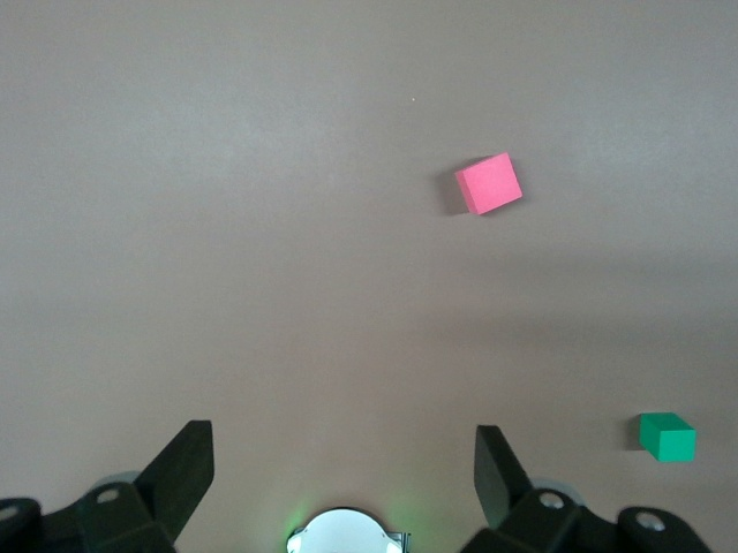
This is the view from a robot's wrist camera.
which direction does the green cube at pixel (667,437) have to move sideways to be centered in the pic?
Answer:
left
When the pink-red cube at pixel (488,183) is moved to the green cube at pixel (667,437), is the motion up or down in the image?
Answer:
down
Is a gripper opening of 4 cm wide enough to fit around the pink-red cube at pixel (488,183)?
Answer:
no
